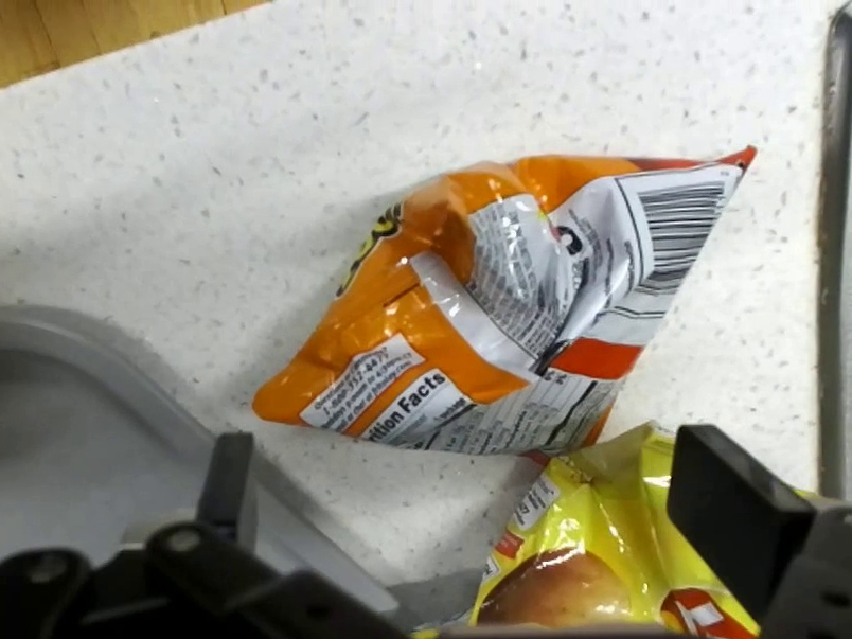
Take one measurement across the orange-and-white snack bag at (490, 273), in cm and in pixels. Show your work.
Real span ≈ 8.7 cm
Endpoints: (383, 213), (638, 356)
Span in pixels = √((638 - 383)² + (356 - 213)²) = 292 px
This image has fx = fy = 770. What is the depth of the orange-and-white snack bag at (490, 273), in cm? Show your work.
Depth = focal length · real span / span in pixels = 770 · 8.7 / 292 = 22.9 cm
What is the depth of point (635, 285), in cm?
20.1
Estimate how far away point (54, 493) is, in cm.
28.5
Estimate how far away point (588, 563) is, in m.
0.25
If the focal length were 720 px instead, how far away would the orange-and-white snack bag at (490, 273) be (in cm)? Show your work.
Depth = focal length · real span / span in pixels = 720 · 8.7 / 292 = 21.5 cm
